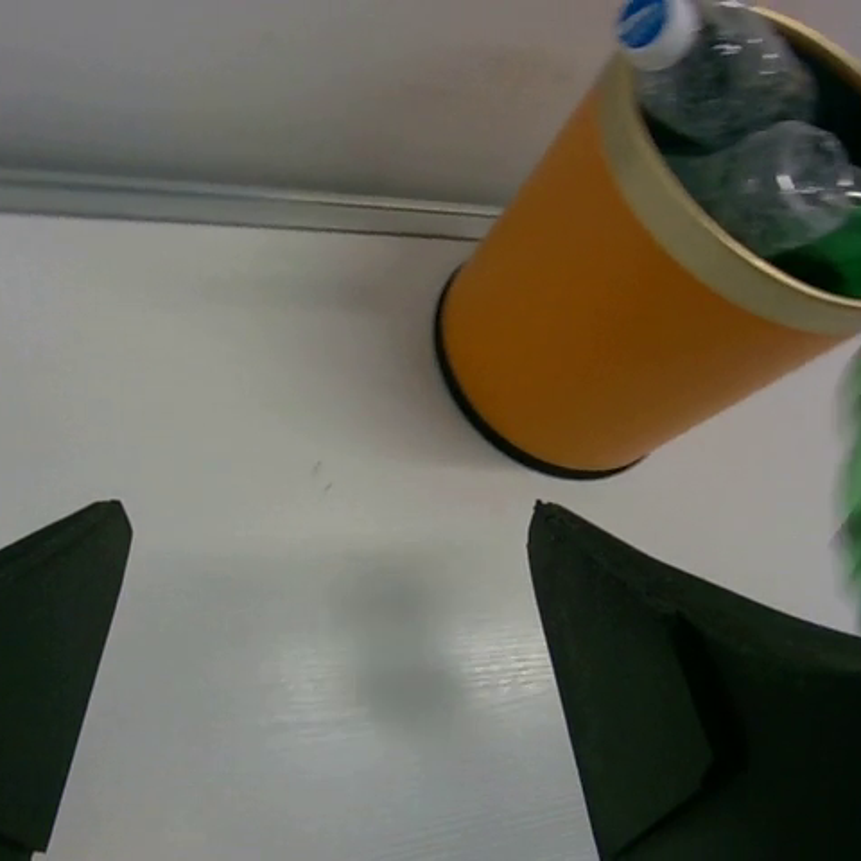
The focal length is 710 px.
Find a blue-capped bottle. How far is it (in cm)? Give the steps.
Position in the image: (718, 72)
Edge pixels: (636, 86), (782, 41)
Size in the image = √((782 − 636)² + (86 − 41)²) = 153 px
Actual size ≈ 7.4 cm
Depth = focal length × actual size ÷ size in the image = 710 × 7.4 ÷ 153 = 34.3 cm
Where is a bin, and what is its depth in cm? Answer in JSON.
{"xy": [607, 321], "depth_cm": 42.6}
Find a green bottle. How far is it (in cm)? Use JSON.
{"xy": [854, 260], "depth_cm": 35.6}
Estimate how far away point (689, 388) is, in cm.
44.4
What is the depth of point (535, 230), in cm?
45.1
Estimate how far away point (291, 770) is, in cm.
44.2
